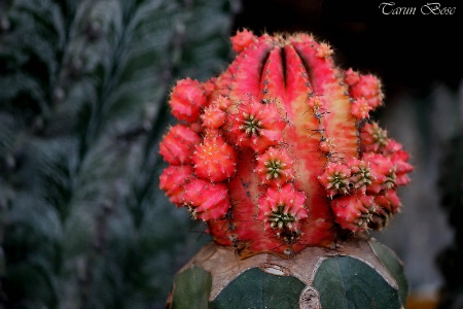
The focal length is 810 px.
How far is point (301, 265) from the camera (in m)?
0.204
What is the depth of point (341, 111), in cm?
21.1
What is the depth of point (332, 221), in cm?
21.2
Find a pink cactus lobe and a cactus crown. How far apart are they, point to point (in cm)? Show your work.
Pink cactus lobe: at (256, 126), depth: about 20.2 cm
Cactus crown: at (281, 149), depth: about 20.4 cm
Difference across the image: about 0.9 cm
Depth difference = 20.4 - 20.2 = 0.2 cm
Distance = sqrt(difference across the image^2 + depth difference^2) = sqrt(0.9^2 + 0.2^2) = 0.9 cm
